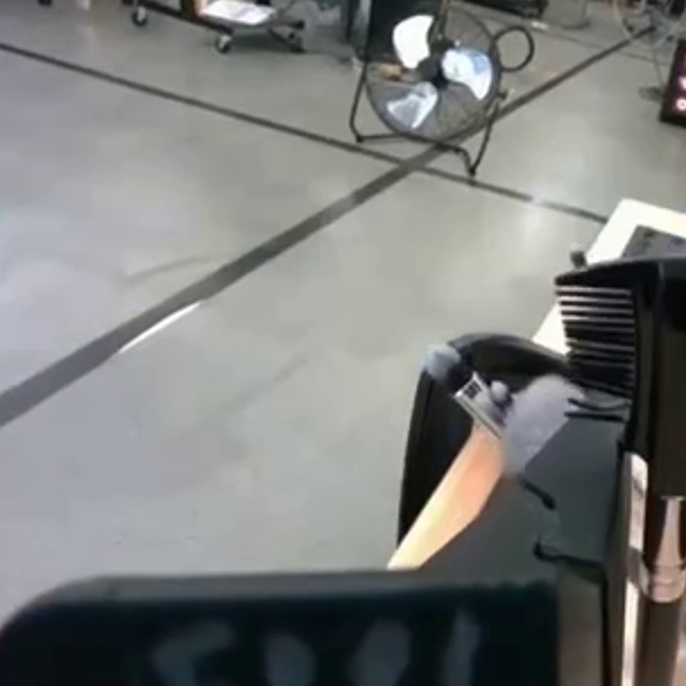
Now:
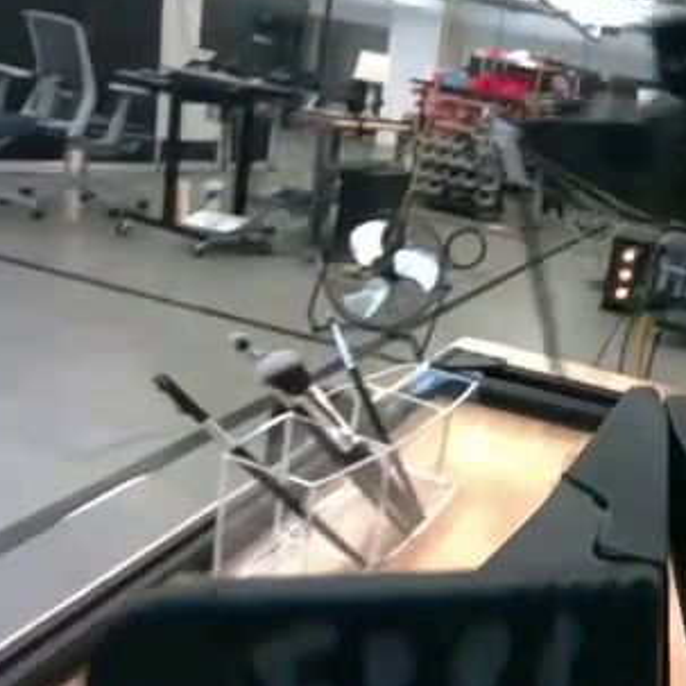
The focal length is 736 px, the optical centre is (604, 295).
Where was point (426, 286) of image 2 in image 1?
[479, 93]
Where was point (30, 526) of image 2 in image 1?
[82, 359]
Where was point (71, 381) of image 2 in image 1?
[105, 195]
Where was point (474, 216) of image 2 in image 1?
[515, 11]
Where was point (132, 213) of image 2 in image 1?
[147, 1]
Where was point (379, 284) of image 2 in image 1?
[426, 89]
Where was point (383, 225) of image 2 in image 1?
[429, 20]
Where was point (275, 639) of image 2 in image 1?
on the gripper
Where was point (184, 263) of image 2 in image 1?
[210, 60]
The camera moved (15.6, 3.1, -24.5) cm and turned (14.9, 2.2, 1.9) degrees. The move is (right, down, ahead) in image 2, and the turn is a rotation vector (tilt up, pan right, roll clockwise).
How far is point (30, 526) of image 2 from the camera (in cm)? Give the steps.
In image 1: (82, 359)
Lens distortion: too large to triangulate
Estimated depth ~ 163.8 cm
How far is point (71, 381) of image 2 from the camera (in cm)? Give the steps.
In image 1: (105, 195)
Lens distortion: too large to triangulate
Estimated depth ~ 231.9 cm
